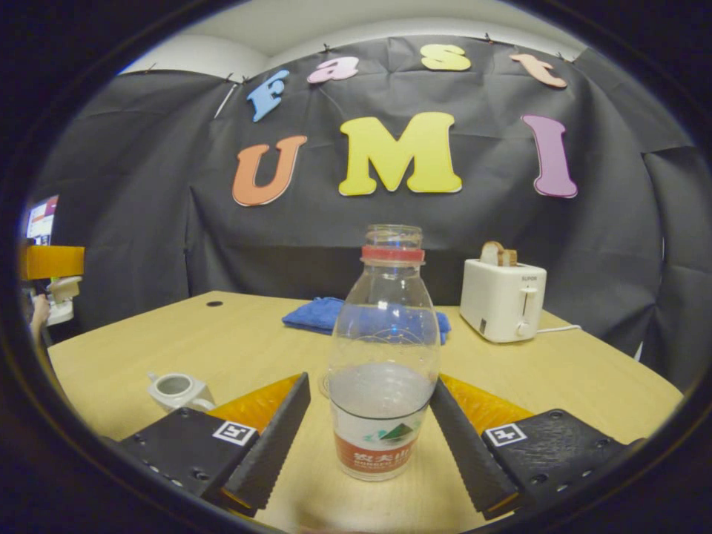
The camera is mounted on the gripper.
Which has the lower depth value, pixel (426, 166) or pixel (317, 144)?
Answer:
Pixel (426, 166).
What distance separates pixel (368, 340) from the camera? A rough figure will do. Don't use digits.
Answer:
Four inches.
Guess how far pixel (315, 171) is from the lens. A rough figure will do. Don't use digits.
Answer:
Twenty-nine inches.
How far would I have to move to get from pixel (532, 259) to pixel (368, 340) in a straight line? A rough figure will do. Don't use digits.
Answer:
Twenty-four inches.
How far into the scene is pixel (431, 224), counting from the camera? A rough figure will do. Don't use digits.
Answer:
Twenty-four inches.
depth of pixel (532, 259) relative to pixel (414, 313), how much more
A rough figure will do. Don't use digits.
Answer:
Sixteen inches.
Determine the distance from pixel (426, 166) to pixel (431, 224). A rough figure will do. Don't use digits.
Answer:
Seven inches.
